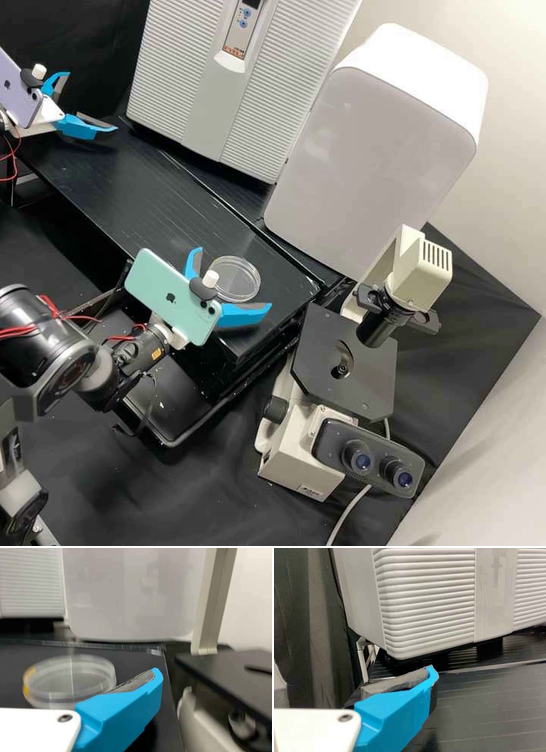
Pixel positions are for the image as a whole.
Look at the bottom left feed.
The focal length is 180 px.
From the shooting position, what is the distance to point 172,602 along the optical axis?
1.125 ft

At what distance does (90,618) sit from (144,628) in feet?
0.326

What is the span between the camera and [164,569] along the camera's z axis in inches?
12.63

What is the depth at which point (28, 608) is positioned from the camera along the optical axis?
1.183 ft

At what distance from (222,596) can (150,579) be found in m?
0.123

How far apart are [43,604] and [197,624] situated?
0.974 ft

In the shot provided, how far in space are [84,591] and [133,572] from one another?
89 millimetres

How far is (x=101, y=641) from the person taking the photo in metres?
0.349

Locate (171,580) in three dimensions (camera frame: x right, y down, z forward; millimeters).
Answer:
(65, -124, 329)

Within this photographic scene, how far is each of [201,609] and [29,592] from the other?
317mm

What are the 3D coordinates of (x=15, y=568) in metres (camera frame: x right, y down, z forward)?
(-0.213, -0.147, 0.336)

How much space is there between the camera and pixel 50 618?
40.4cm

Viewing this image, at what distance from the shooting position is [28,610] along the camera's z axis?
36.1cm

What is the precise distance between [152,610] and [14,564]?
0.261 metres

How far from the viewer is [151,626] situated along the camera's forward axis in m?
0.351

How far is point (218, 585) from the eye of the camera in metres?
0.298

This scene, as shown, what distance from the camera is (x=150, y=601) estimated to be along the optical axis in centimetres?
33.4

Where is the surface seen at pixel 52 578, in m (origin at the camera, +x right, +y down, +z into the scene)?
(-0.162, -0.141, 0.367)
